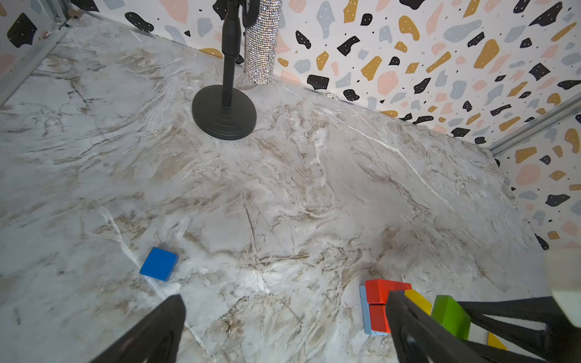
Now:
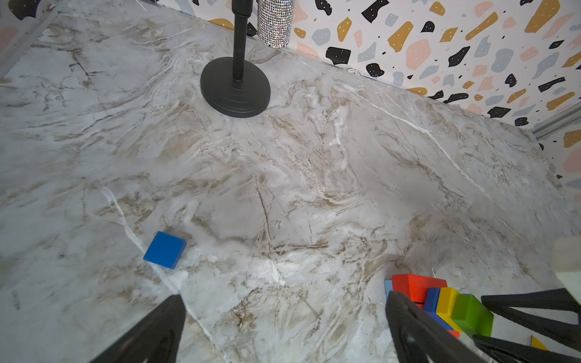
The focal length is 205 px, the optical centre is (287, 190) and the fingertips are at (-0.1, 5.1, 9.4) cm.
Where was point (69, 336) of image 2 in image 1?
[68, 347]
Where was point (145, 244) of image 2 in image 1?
[141, 259]
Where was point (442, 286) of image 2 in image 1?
[407, 288]
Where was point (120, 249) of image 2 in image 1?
[117, 264]
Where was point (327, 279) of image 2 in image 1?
[308, 286]
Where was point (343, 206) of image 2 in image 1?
[323, 219]
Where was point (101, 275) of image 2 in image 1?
[99, 289]
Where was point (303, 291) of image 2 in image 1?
[287, 298]
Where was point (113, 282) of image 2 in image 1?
[110, 295]
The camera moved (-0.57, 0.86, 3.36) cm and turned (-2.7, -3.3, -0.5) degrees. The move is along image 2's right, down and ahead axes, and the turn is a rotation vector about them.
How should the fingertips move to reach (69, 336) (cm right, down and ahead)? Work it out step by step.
Match in image 1: (68, 347)
Lens distortion: small
Corrected for the turn = (68, 347) rotated by (2.7, 3.3, 0.5) degrees = (97, 322)
Disparity in x = 97 - 69 = 28 px
Pixels from centre = 97 - 287 = -190 px
Depth = (focal length * move right - pixels from centre * move ahead) / disparity = (205 * (-0.57) - (-190) * 3.36) / 28 = (-116.85 - (-638.4)) / 28 = 521.55 / 28 = 18.6 cm
Right of the camera ≈ -19.9 cm
Down from the camera ≈ 12.4 cm
From the fingertips = (right, down, depth) - fingertips = (-19.9, 12.4, 18.6) - (-0.1, 5.1, 9.4) = (-19.8, 7.3, 9.2) cm
Between the fingers? no
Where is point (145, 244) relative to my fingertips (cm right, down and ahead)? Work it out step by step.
Match in image 1: (141, 259)
Lens distortion: small
Corrected for the turn = (141, 259) rotated by (2.7, 3.3, 0.5) degrees = (159, 245)
Disparity in x = 159 - 145 = 14 px
Pixels from centre = 159 - 287 = -128 px
Depth = (focal length * move right - pixels from centre * move ahead) / disparity = (205 * (-0.57) - (-128) * 3.36) / 14 = (-116.85 - (-430.08)) / 14 = 313.23 / 14 = 22.4 cm
Right of the camera ≈ -15.5 cm
Down from the camera ≈ 5.5 cm
From the fingertips = (right, down, depth) - fingertips = (-15.5, 5.5, 22.4) - (-0.1, 5.1, 9.4) = (-15.4, 0.4, 13.0) cm
Between the fingers? no
